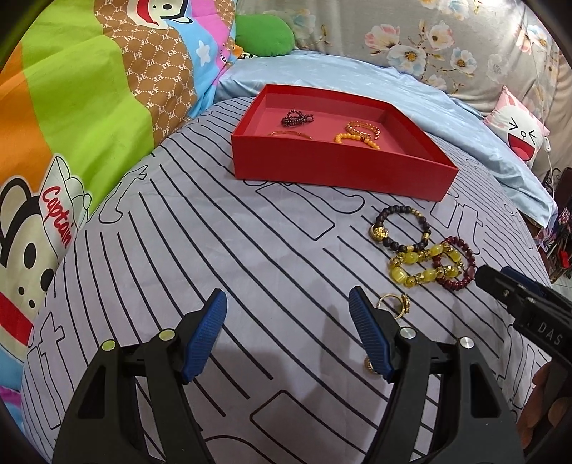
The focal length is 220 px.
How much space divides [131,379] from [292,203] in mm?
176

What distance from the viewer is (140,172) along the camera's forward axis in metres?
0.214

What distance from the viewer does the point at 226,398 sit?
9.5 cm

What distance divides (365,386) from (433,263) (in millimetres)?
124

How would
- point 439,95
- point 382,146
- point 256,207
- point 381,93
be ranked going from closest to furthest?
point 256,207, point 382,146, point 381,93, point 439,95

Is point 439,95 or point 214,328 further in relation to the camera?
point 439,95

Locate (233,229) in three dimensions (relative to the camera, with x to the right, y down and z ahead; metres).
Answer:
(-0.042, -0.002, 0.172)

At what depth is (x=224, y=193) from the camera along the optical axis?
197 mm

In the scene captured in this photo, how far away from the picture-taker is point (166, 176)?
209mm

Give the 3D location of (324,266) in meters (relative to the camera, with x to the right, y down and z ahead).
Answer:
(0.028, 0.025, 0.158)

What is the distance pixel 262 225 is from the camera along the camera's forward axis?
0.177m

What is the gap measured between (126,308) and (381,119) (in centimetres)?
46.9

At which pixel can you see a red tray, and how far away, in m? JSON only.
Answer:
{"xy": [340, 175], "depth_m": 0.201}

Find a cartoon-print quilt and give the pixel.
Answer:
(89, 106)

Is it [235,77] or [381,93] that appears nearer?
[235,77]

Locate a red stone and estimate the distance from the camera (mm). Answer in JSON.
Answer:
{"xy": [393, 303], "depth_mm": 140}

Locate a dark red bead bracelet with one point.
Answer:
(463, 246)

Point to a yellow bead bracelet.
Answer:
(408, 257)

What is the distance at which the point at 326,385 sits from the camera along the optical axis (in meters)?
0.104

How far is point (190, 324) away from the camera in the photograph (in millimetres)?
79

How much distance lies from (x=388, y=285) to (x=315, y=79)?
0.489m

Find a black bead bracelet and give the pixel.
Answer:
[378,232]

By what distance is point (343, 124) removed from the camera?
0.331 metres
